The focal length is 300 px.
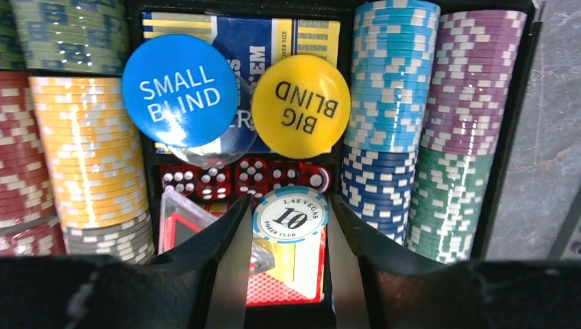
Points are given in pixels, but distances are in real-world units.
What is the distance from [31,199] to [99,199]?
0.034 metres

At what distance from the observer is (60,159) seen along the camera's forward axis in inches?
4.95

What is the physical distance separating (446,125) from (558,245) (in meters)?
0.178

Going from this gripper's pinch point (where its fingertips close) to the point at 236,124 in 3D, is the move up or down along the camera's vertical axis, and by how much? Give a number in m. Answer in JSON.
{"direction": "up", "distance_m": 0.038}

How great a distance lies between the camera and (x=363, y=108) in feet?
0.471

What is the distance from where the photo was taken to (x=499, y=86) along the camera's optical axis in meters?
0.141

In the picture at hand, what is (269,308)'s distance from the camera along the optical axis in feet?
0.606

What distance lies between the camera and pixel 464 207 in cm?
15.8

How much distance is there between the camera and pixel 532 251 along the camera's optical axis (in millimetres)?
236

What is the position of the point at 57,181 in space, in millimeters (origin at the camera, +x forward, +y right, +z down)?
(130, -105, 7)

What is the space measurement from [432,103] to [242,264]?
123 millimetres

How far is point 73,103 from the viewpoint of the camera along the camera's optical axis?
0.392ft

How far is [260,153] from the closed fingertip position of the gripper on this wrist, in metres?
0.033

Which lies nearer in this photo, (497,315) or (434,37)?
(497,315)

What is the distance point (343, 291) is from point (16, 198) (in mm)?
147

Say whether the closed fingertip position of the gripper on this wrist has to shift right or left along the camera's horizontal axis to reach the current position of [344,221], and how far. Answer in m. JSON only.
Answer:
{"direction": "right", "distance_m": 0.020}

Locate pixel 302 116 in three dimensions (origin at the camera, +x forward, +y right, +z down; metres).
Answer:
(0.144, 0.003, -0.024)

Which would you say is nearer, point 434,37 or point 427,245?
point 434,37

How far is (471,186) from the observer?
0.508 ft

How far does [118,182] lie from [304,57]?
10.4 centimetres

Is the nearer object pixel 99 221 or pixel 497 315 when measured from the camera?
pixel 497 315

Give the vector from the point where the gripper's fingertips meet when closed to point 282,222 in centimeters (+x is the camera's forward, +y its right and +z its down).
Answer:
(0.2, -0.4, 1.0)

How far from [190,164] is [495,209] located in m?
0.179

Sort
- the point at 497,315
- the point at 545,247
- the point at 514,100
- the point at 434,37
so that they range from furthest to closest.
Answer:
the point at 545,247 > the point at 514,100 > the point at 434,37 > the point at 497,315

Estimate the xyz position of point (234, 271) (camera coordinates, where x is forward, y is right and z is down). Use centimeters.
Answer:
(9.0, -1.8, 3.2)

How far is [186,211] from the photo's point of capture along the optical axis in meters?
0.151

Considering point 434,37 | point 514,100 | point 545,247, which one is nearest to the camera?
point 434,37
